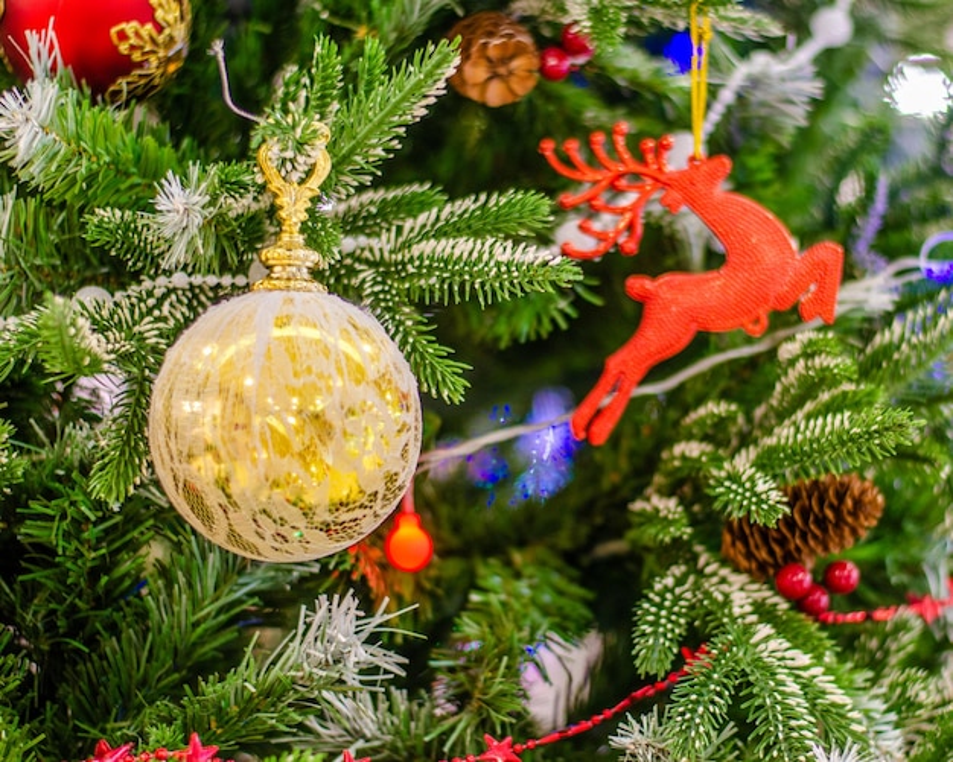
Q: Estimate the distance between the camera and the pine cone @ [806, 525].
A: The pine cone @ [806, 525] is at a depth of 42.2 cm.
Q: Judging from the image, how far is the pine cone @ [806, 525] from the thin wire @ [224, 78]?
A: The Euclidean distance from the pine cone @ [806, 525] to the thin wire @ [224, 78] measures 24.7 cm.
Q: Estimate the real-world distance between the ornament gold cap @ [291, 218] and the gold glitter ornament @ [286, 408].
A: A string stretched from the ornament gold cap @ [291, 218] to the gold glitter ornament @ [286, 408] would measure 5.8 cm.
Q: Which lies at a shorter distance from the camera: the red reindeer ornament @ [685, 294] or the ornament gold cap?
A: For the red reindeer ornament @ [685, 294] versus the ornament gold cap, closer to the camera is the ornament gold cap.
Q: what depth is the spot at pixel [168, 520] at
A: The camera's distance to the spot at pixel [168, 520] comes out to 39.3 cm.
Q: depth of the reindeer antler
A: The range from the camera to the reindeer antler is 41.3 cm.
Q: The reindeer antler @ [612, 183] is how far from the red reindeer ornament @ [685, 294]?
A: From the red reindeer ornament @ [685, 294] to the reindeer antler @ [612, 183] it is 4.6 cm.
Q: For this image, determine the depth of the spot at pixel [293, 370].
A: The picture puts the spot at pixel [293, 370] at a depth of 32.6 cm.
